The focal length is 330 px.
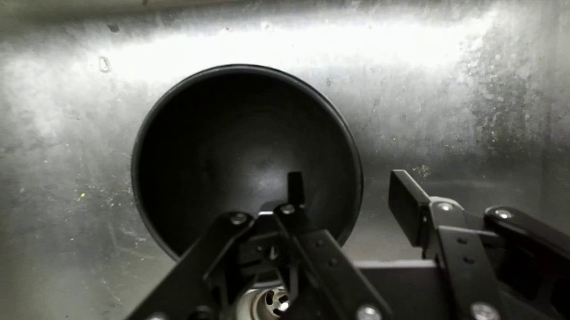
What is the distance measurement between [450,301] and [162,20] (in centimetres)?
20.3

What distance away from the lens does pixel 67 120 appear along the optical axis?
0.218m

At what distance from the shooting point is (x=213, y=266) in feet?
0.310

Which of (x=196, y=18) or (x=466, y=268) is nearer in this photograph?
(x=466, y=268)

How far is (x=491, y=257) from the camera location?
116 millimetres

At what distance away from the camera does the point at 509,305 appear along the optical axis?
72 mm

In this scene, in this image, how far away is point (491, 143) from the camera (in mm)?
198

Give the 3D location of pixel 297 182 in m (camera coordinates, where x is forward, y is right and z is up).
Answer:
(0.152, 0.005, -0.010)

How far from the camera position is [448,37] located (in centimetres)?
18.7

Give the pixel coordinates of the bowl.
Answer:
(222, 133)

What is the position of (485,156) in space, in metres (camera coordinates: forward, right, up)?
(0.200, 0.121, 0.002)

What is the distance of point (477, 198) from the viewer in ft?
0.678

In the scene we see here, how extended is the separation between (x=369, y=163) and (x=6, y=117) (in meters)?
0.240

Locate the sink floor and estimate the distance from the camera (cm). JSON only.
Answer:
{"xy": [445, 111], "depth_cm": 19.8}

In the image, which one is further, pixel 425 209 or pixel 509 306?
pixel 425 209

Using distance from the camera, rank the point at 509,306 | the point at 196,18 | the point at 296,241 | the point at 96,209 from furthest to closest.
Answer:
the point at 96,209, the point at 196,18, the point at 296,241, the point at 509,306

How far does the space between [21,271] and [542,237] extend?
11.88 inches

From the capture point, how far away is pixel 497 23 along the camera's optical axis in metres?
0.182

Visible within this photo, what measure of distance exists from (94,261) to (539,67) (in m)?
0.315
